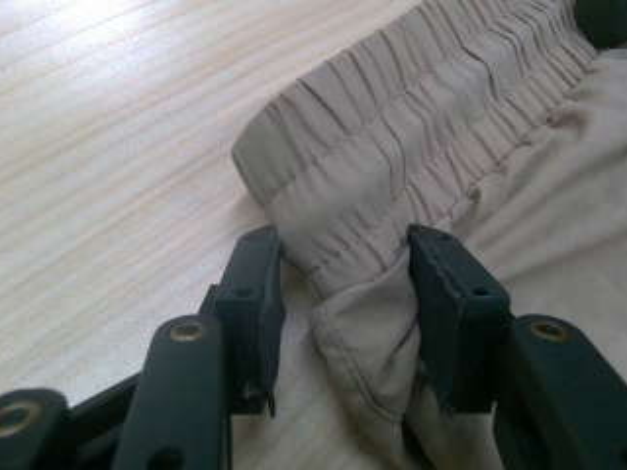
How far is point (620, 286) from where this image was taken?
12.2cm

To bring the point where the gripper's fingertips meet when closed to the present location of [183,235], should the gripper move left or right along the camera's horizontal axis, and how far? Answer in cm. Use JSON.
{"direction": "left", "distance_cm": 4.3}

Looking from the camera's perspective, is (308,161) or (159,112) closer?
(308,161)

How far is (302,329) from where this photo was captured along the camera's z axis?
0.10 meters

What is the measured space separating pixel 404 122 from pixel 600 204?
6.7 cm

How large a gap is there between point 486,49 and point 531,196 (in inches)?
2.17

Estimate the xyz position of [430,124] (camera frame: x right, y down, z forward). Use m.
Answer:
(0.034, -0.033, 0.126)

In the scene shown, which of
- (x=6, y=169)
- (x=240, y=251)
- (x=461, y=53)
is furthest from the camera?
(x=461, y=53)

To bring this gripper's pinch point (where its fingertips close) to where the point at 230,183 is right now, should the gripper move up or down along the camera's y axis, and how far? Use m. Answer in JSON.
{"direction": "up", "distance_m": 0.023}

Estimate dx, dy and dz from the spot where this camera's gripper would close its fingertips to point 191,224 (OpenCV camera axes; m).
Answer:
(-0.042, -0.011, 0.006)

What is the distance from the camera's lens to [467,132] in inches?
5.36

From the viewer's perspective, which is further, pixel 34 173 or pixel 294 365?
pixel 34 173

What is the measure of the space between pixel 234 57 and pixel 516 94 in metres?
0.10

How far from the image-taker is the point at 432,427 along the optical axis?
0.09 meters

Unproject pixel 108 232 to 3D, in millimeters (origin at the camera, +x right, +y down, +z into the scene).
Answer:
(-56, -1, 115)

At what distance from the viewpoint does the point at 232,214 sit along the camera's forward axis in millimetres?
121

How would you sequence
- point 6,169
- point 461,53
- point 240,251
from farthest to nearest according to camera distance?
point 461,53
point 6,169
point 240,251

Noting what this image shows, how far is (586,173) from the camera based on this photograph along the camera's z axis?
0.14 metres

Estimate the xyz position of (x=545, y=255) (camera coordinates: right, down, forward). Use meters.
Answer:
(0.063, 0.006, 0.116)

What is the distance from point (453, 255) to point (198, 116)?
0.09 m

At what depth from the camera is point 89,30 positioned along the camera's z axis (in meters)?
0.14

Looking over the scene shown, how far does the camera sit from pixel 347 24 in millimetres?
164

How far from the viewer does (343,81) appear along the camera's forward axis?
118 mm

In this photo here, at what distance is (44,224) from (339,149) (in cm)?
8.2

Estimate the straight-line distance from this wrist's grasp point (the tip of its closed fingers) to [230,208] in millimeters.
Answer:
35

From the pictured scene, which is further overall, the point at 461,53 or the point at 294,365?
the point at 461,53

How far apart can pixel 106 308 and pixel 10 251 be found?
0.03 m
